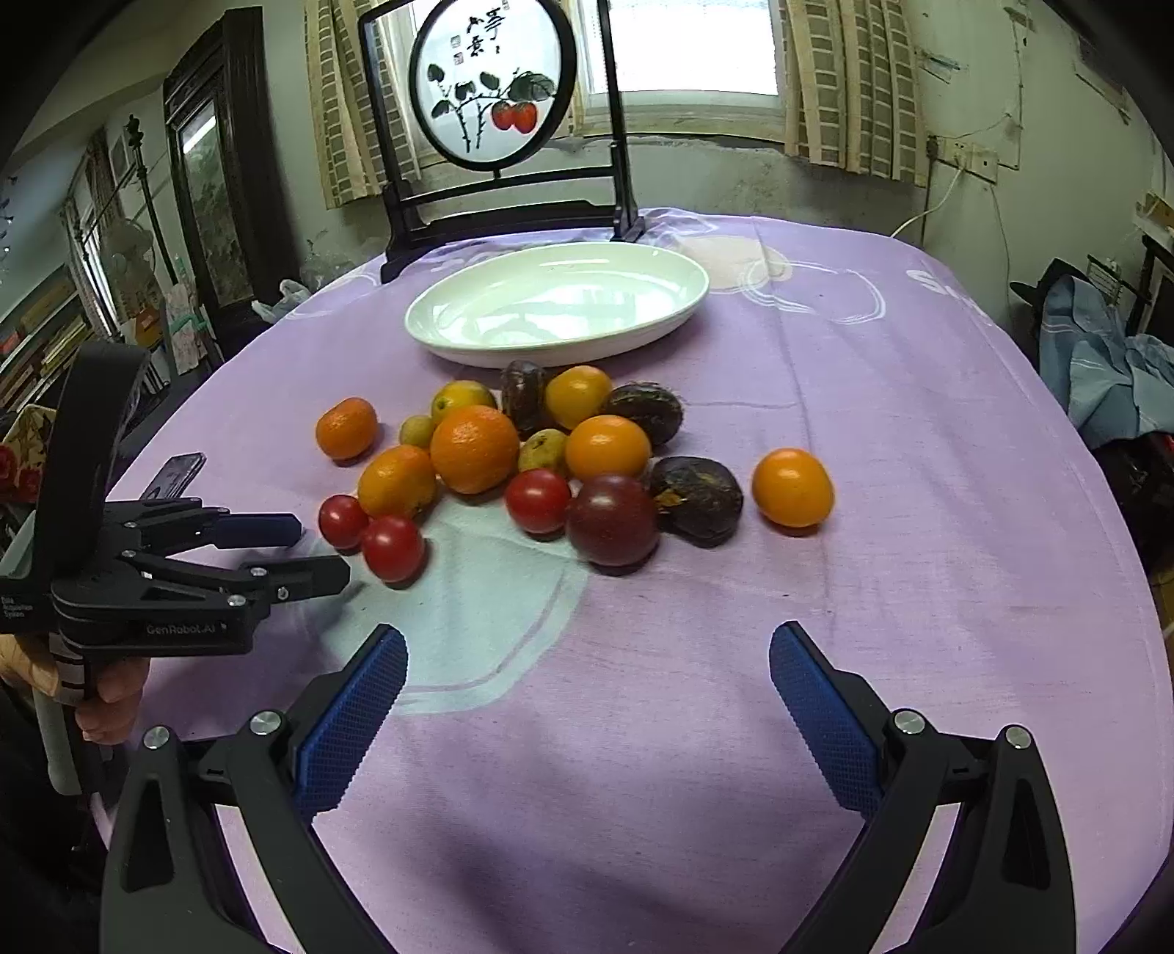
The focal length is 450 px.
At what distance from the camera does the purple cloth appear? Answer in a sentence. Measured from the camera, the purple cloth is 13.3 cm away.
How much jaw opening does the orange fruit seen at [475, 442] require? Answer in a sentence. From the image, the width of the orange fruit seen at [475, 442] is estimated at 4.4 cm.
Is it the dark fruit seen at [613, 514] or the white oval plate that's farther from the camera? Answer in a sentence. In terms of distance to the camera, between the dark fruit seen at [613, 514] and the white oval plate the larger belongs to the white oval plate.
